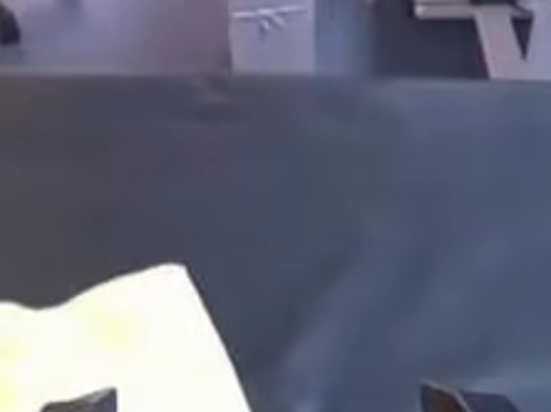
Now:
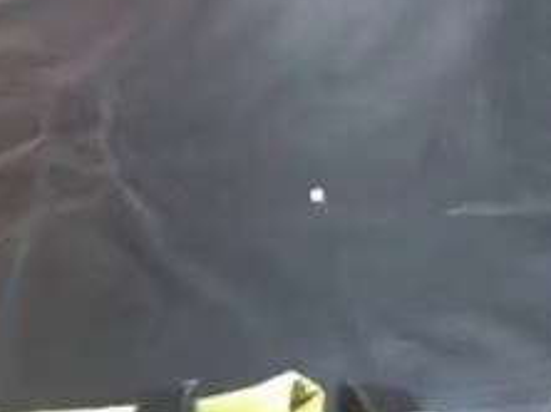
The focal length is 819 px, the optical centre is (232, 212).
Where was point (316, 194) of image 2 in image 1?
out of view
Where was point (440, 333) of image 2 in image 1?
out of view
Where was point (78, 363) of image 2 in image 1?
out of view
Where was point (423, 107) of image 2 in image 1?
out of view
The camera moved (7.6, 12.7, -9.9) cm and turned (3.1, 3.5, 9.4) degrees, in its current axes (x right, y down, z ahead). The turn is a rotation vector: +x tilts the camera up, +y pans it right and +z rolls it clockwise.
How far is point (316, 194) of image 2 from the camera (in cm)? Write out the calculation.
Match in image 1: out of view, so can't triangulate
Depth: about 30.1 cm
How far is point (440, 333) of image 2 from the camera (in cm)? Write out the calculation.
Match in image 1: out of view, so can't triangulate
Depth: about 24.7 cm
